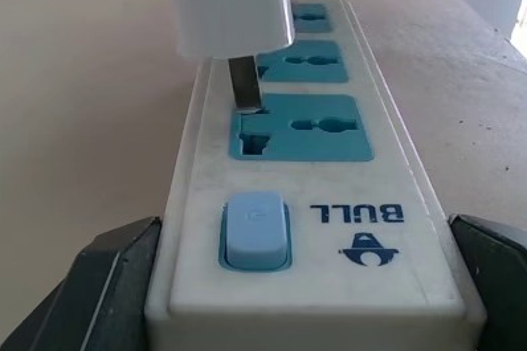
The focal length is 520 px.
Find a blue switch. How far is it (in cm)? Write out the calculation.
Location: (253, 232)
Endpoints: (221, 231), (287, 231)
Size in the image = 287 - 221 = 66 px
Real size ~ 1.2 cm
Distance = focal length * real size / size in the image = 520 * 1.2 / 66 = 9.5 cm
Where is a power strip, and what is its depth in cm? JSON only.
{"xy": [310, 276], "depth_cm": 8.9}
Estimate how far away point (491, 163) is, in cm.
17.9
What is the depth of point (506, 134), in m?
0.19
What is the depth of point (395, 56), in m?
0.25
